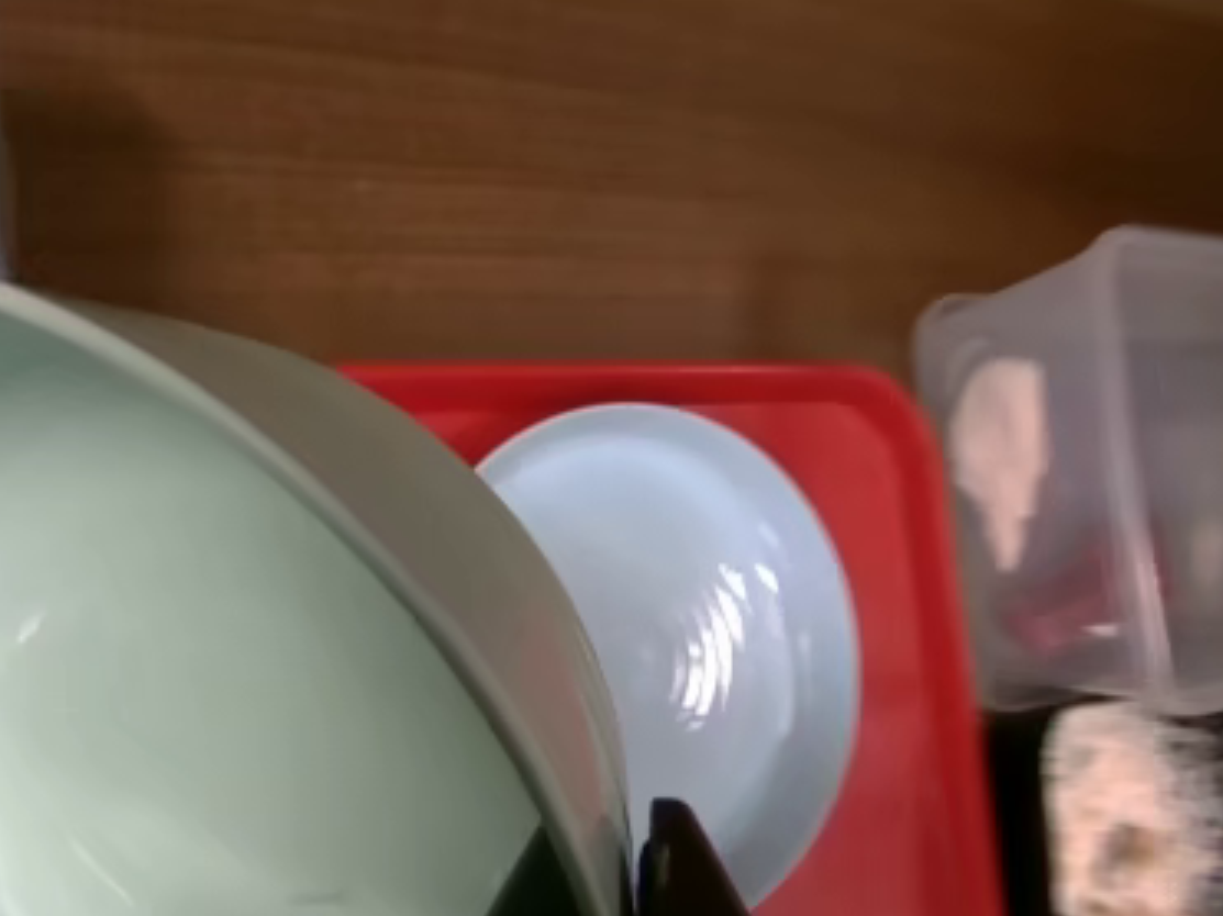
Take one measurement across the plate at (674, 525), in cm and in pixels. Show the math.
True span ~ 17.5 cm
Opposite edges: (614, 407), (800, 854)
Span in pixels = sqrt((800 - 614)**2 + (854 - 407)**2) = 484 px
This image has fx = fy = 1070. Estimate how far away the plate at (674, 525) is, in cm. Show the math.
Distance from the camera = focal length * true span / span in pixels = 1070 * 17.5 / 484 = 38.7 cm
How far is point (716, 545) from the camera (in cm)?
40.2
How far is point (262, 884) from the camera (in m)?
0.115
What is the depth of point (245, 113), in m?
0.343
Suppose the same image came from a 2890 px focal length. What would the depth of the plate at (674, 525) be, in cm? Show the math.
Distance from the camera = focal length * true span / span in pixels = 2890 * 17.5 / 484 = 104.5 cm
